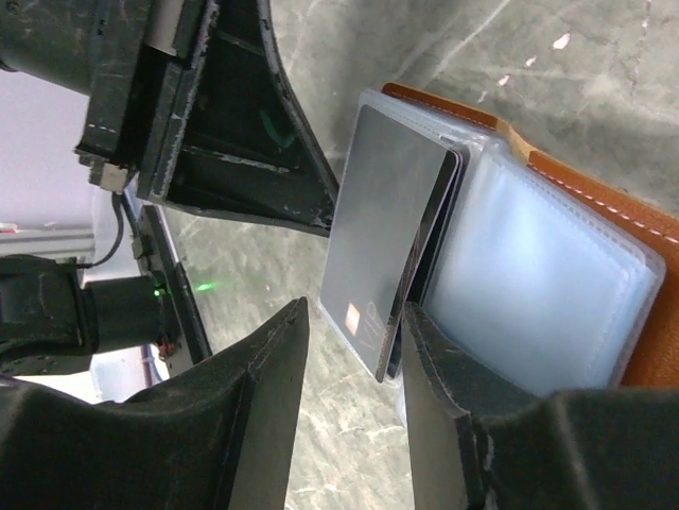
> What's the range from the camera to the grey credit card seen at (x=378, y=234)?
From the viewpoint of this photo, the grey credit card seen at (x=378, y=234) is 15.9 cm away.
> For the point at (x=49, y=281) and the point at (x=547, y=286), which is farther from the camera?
From the camera's viewpoint, the farther of the point at (x=49, y=281) and the point at (x=547, y=286) is the point at (x=49, y=281).
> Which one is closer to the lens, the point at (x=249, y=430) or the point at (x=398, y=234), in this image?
In the comparison between the point at (x=249, y=430) and the point at (x=398, y=234), the closer to the camera is the point at (x=249, y=430).
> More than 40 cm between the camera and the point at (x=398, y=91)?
Nope.
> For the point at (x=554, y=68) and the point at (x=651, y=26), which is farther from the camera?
Given the point at (x=554, y=68) and the point at (x=651, y=26), the farther one from the lens is the point at (x=554, y=68).
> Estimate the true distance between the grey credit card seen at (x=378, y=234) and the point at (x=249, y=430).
The distance from the grey credit card seen at (x=378, y=234) to the point at (x=249, y=430) is 9.2 cm.
